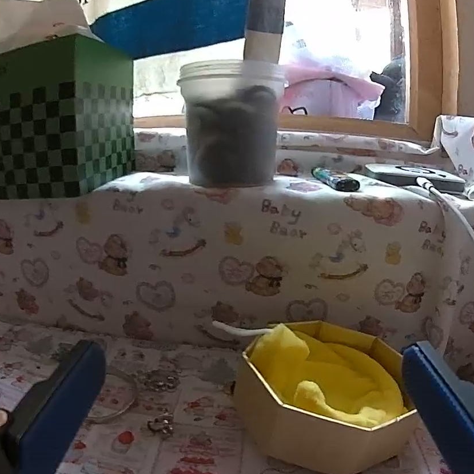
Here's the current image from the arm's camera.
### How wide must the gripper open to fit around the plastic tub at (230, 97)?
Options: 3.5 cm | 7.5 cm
7.5 cm

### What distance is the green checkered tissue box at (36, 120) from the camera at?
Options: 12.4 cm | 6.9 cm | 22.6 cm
22.6 cm

